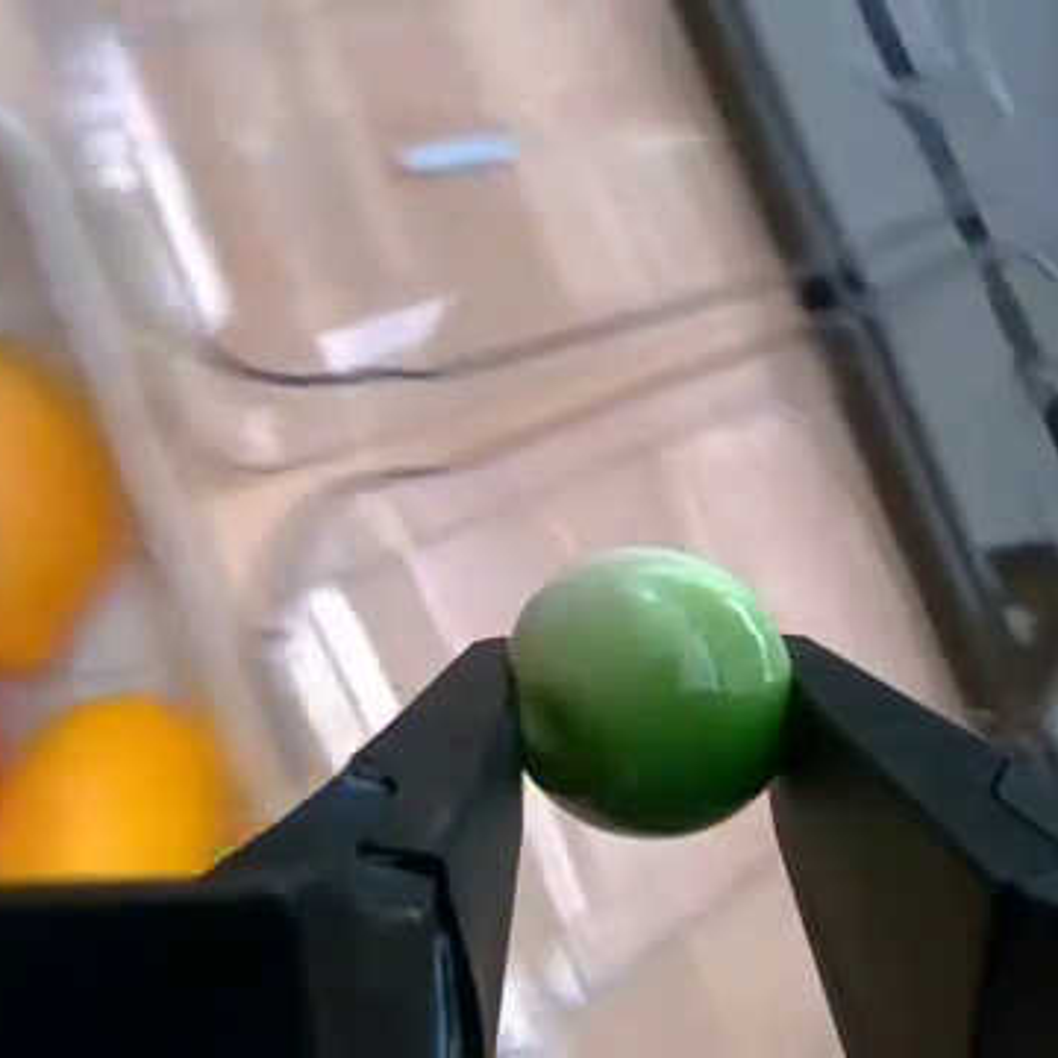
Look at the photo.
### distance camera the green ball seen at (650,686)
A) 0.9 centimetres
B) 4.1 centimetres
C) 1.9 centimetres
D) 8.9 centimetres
D) 8.9 centimetres

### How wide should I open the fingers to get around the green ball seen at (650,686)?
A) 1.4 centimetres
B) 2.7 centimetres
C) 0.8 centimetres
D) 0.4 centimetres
B) 2.7 centimetres

